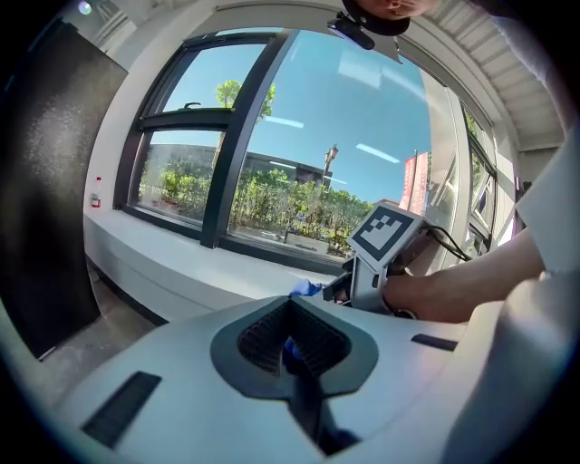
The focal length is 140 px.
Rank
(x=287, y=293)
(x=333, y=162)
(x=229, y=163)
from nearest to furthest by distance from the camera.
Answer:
(x=287, y=293), (x=229, y=163), (x=333, y=162)

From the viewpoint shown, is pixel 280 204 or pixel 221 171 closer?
pixel 221 171

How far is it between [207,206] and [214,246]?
192 millimetres

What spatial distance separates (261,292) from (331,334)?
1.274 ft

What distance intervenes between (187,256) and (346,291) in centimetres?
57.0

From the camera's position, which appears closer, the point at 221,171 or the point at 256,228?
the point at 221,171

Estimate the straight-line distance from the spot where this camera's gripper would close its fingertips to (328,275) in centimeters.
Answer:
62.2

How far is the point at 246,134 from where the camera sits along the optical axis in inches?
23.28

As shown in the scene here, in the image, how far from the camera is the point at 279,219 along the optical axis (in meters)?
0.729

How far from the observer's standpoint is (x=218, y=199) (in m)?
0.572

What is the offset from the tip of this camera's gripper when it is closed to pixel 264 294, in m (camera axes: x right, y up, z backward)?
(-0.084, -0.149, -0.287)

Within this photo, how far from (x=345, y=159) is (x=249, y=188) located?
0.553m

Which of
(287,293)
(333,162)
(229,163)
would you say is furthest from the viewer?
(333,162)

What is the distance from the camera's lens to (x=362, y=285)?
0.115 metres

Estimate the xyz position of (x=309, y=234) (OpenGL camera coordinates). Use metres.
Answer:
(0.114, -0.025, -0.740)

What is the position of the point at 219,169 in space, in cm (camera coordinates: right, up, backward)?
(-31.1, 27.1, -55.3)

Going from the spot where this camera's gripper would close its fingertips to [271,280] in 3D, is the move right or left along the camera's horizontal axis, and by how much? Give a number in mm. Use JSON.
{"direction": "left", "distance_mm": 73}

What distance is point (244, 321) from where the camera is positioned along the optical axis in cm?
6.5

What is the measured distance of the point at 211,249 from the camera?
0.593 m

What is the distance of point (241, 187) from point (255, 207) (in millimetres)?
137

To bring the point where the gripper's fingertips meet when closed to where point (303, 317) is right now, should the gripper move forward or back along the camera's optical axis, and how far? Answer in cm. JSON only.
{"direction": "back", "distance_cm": 2.5}

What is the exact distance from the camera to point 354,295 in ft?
0.383

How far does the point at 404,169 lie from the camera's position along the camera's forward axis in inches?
27.07

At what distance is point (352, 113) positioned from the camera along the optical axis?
637 millimetres

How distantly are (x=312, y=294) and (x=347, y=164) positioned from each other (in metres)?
0.722

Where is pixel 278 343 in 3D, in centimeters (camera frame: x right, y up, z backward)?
(-0.8, -8.6, -8.6)

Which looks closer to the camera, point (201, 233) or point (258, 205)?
point (201, 233)
